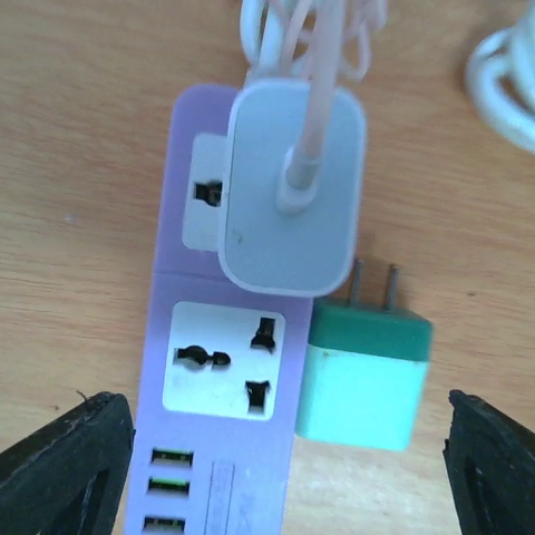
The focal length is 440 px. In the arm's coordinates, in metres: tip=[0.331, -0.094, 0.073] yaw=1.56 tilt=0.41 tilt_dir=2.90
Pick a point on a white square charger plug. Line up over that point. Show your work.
White square charger plug: pixel (293, 184)
Spot straight below the gripper: (275, 369)
Gap right in the image ~ -0.001 m
Gap up in the image ~ 0.050 m
Image right, in the arm's axes = (cos(yaw), sin(yaw)) = (cos(1.56), sin(1.56)) = (0.011, 1.000)
Image up, in the arm's axes = (-sin(yaw), cos(yaw)) = (-1.000, 0.011)
Move = gap right * image right + gap up * image up = -0.001 * (0.011, 1.000) + 0.050 * (-1.000, 0.011) = (-0.050, 0.000) m
New position = tip + move = (0.331, -0.094) + (-0.050, 0.000) = (0.281, -0.094) m
Distance to move = sqrt((-0.050)**2 + 0.000**2) = 0.050 m
Already lined up (within 0.02 m)? 0.050 >= 0.02, so no
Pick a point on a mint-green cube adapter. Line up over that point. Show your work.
Mint-green cube adapter: pixel (363, 385)
Spot straight below the gripper: (275, 369)
Gap right in the image ~ 0.028 m
Gap up in the image ~ -0.007 m
Image right, in the arm's axes = (cos(yaw), sin(yaw)) = (cos(1.56), sin(1.56)) = (0.011, 1.000)
Image up, in the arm's axes = (-sin(yaw), cos(yaw)) = (-1.000, 0.011)
Move = gap right * image right + gap up * image up = 0.028 * (0.011, 1.000) + (-0.007) * (-1.000, 0.011) = (0.007, 0.028) m
New position = tip + move = (0.331, -0.094) + (0.007, 0.028) = (0.338, -0.066) m
Distance to move = sqrt(0.007**2 + 0.028**2) = 0.029 m
Already lined up (within 0.02 m)? 0.029 >= 0.02, so no
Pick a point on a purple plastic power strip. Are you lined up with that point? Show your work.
Purple plastic power strip: pixel (190, 276)
Spot straight below the gripper: (275, 369)
Gap right in the image ~ -0.026 m
Gap up in the image ~ 0.028 m
Image right, in the arm's axes = (cos(yaw), sin(yaw)) = (cos(1.56), sin(1.56)) = (0.011, 1.000)
Image up, in the arm's axes = (-sin(yaw), cos(yaw)) = (-1.000, 0.011)
Move = gap right * image right + gap up * image up = -0.026 * (0.011, 1.000) + 0.028 * (-1.000, 0.011) = (-0.028, -0.026) m
New position = tip + move = (0.331, -0.094) + (-0.028, -0.026) = (0.303, -0.120) m
Distance to move = sqrt((-0.028)**2 + (-0.026)**2) = 0.038 m
Lined up (within 0.02 m)? 0.038 >= 0.02, so no
